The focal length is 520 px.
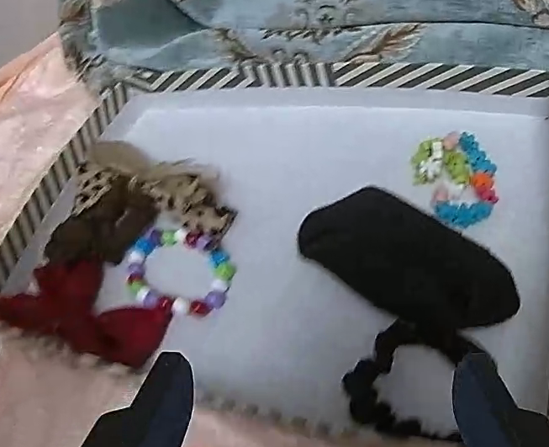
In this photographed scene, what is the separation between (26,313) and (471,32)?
13.64 inches

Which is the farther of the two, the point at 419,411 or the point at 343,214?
the point at 343,214

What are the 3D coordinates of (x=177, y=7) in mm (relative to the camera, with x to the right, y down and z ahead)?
(-97, -209, 468)

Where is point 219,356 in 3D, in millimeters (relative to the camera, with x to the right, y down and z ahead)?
(-29, 68, 259)

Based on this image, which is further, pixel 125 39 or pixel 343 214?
pixel 125 39

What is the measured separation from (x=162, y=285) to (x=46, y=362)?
0.291 ft

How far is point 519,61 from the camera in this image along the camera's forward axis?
1.062 ft

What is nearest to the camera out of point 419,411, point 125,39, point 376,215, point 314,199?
point 419,411

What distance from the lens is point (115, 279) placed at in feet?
1.024

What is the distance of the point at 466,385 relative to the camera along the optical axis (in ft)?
0.329

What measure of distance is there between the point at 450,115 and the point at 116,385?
0.262 m

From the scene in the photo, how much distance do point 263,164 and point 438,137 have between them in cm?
11.4

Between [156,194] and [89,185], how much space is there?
0.074 m

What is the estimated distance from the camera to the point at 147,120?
0.418 meters

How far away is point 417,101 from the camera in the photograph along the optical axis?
32.8cm

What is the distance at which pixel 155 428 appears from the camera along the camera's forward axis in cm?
8.9

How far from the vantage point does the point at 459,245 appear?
0.691ft

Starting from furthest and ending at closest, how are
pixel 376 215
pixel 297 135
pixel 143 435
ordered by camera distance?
pixel 297 135, pixel 376 215, pixel 143 435

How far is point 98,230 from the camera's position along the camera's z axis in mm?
322

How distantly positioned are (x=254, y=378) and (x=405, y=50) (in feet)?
0.824

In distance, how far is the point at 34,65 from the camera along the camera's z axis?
54.6cm

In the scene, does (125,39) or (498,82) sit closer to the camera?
(498,82)

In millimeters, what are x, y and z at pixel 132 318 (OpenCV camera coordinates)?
(-80, 52, 278)
